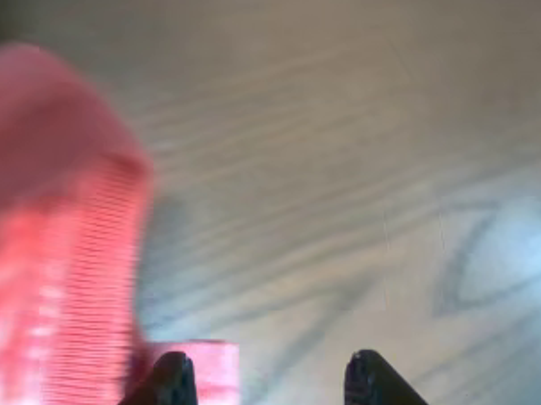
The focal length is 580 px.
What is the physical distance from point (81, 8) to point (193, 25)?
0.039 meters

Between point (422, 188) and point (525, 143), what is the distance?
0.076m

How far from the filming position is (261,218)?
22.9 centimetres

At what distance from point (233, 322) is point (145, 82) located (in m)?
0.097

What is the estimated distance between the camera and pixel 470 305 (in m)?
0.300

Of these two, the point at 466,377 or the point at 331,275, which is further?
the point at 466,377

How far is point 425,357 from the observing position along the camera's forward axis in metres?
0.289

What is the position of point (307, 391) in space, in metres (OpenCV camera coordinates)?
(0.016, 0.082, 0.255)

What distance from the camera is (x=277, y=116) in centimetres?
22.5

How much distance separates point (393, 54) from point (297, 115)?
0.184 ft

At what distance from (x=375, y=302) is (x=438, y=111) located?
93 millimetres

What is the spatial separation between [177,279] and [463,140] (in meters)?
0.154

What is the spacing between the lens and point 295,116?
229 mm

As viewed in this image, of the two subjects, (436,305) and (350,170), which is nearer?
(350,170)

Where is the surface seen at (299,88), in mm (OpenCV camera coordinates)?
(11, -45, 228)

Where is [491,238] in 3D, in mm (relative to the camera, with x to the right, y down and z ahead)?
(115, 18, 301)

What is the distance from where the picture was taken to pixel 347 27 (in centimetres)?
23.5

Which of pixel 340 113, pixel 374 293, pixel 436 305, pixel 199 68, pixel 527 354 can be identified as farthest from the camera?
pixel 527 354

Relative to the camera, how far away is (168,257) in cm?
21.1

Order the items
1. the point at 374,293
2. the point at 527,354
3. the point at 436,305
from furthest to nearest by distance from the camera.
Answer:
the point at 527,354 → the point at 436,305 → the point at 374,293

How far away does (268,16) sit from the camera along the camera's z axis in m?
0.216

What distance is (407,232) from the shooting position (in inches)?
10.63
